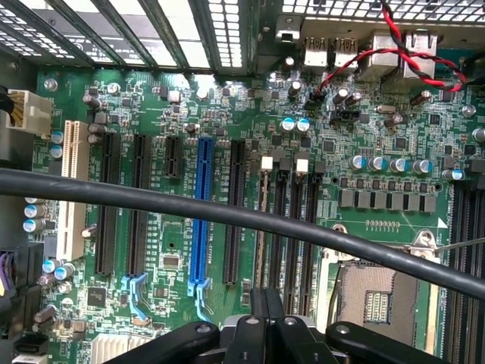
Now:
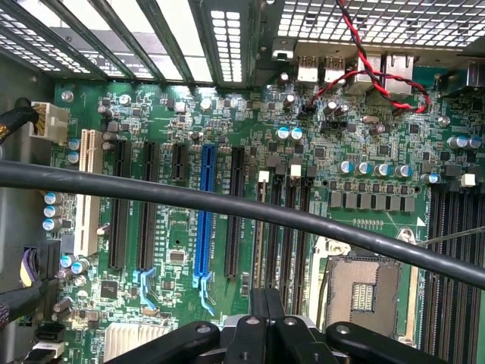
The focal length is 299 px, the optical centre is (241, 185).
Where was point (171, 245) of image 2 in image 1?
[165, 248]
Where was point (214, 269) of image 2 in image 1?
[212, 275]
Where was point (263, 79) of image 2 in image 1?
[265, 66]
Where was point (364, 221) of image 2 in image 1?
[379, 222]
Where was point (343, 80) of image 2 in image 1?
[356, 63]
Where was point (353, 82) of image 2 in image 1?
[367, 66]
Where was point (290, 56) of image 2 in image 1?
[296, 37]
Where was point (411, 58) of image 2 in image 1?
[434, 37]
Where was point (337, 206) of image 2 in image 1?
[348, 206]
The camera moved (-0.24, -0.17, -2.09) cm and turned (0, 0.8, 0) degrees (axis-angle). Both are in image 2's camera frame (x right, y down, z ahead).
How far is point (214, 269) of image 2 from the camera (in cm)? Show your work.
Match in image 1: (212, 275)
Lens distortion: small
Corrected for the turn = (212, 275) rotated by (0, -0.8, 0) degrees = (208, 275)
Shift in x = 208 - 214 = -6 px, too small to triangulate
Estimated depth ≈ 21.6 cm
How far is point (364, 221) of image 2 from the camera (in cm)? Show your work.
Match in image 1: (379, 222)
Lens distortion: small
Corrected for the turn = (379, 222) rotated by (0, -0.8, 0) degrees = (374, 222)
Shift in x = 374 - 364 = 10 px
Pixels from centre = 374 - 241 = 133 px
Depth = (focal length * move right - pixels from centre * move ahead) / shift = (299 * (-0.24) - 133 * (-2.09)) / 10 = (-71.76 - (-277.97)) / 10 = 206.21 / 10 = 20.6 cm
